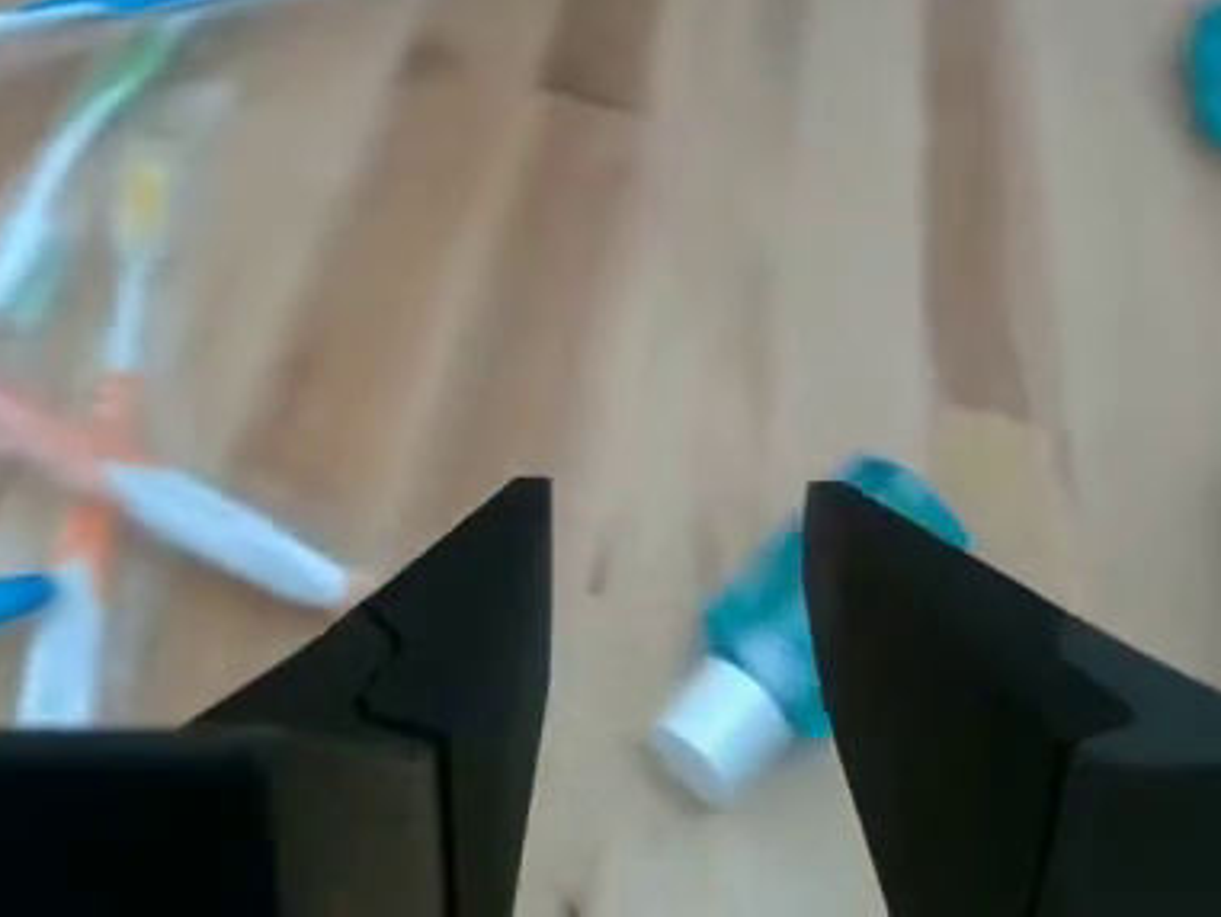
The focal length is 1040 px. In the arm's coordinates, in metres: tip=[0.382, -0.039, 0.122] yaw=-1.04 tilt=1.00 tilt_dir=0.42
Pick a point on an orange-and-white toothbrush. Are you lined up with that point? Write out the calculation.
Orange-and-white toothbrush: at (213, 527)
Spot straight below the gripper: (523, 805)
Offset right in the picture ≈ -0.074 m
Offset up in the picture ≈ 0.056 m
Picture right, in the arm's axes = (cos(yaw), sin(yaw)) = (cos(-1.04), sin(-1.04)) = (0.506, -0.862)
Picture up, in the arm's axes = (-sin(yaw), cos(yaw)) = (0.862, 0.506)
Move = offset right · picture right + offset up · picture up = -0.074 · (0.506, -0.862) + 0.056 · (0.862, 0.506) = (0.011, 0.092) m
Target = tip + move = (0.382, -0.039) + (0.011, 0.092) = (0.393, 0.053) m
Distance to move = √(0.011² + 0.092²) = 0.093 m
Lined up (within 0.02 m)? 0.093 ≥ 0.02, so no
